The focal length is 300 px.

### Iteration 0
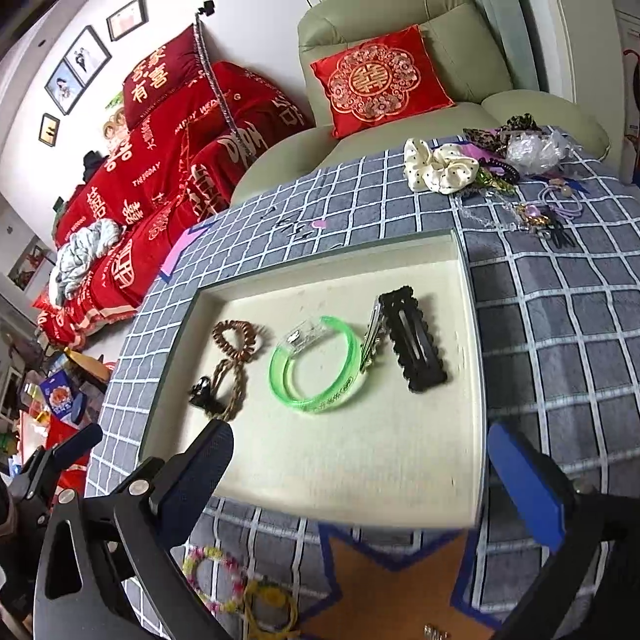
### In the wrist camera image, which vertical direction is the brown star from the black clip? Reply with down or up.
down

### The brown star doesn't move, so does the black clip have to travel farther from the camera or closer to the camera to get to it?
closer

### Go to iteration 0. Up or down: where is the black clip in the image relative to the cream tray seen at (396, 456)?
up


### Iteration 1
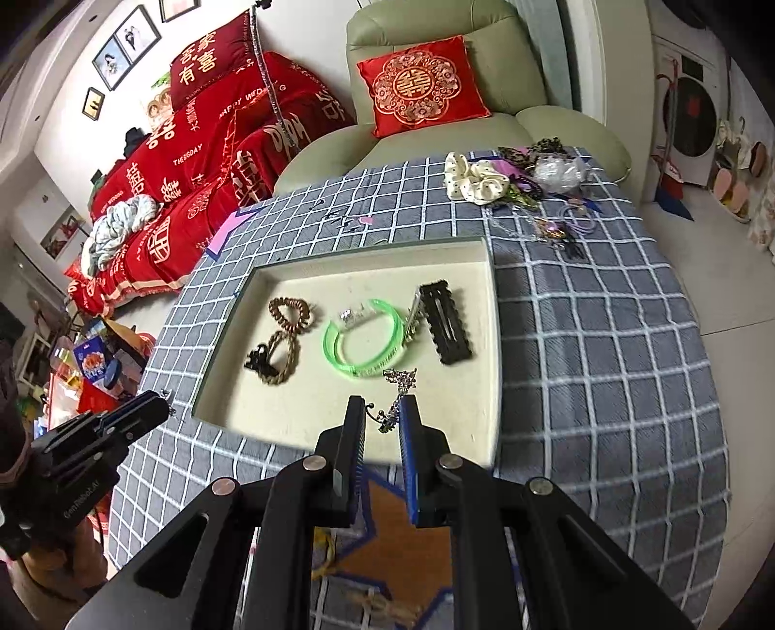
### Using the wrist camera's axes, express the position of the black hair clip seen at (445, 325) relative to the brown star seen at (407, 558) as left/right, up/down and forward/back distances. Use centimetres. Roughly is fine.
4 cm to the right / 17 cm up / 9 cm forward

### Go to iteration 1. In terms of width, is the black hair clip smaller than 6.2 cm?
yes

